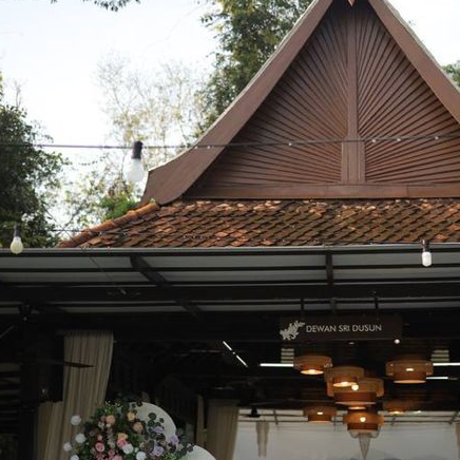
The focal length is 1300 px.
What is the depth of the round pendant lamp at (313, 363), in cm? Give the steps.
Edge pixels: (294, 365), (332, 365)
True size ≈ 32.6 cm
Size in the image = 332 − 294 = 38 px
Depth = focal length × true size ÷ size in the image = 1300 × 32.6 ÷ 38 = 1115.3 cm
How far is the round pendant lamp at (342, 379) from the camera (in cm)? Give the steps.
Edge pixels: (325, 380), (364, 374)
True size ≈ 35.5 cm
Size in the image = √((364 − 325)² + (380 − 374)²) = 39 px
Depth = focal length × true size ÷ size in the image = 1300 × 35.5 ÷ 39 = 1183.3 cm
